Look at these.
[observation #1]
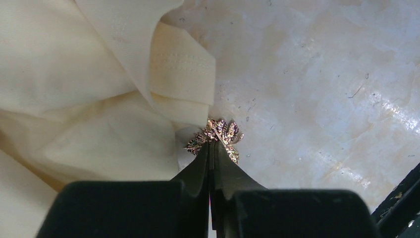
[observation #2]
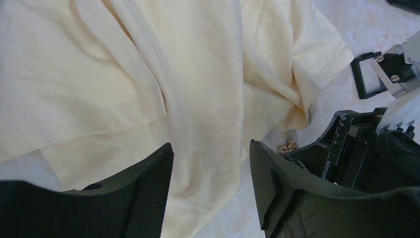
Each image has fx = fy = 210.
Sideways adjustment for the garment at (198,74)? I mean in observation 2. It comes to 1.7 centimetres left.
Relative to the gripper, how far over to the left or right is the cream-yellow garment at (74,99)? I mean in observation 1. 7.4 centimetres left, approximately.
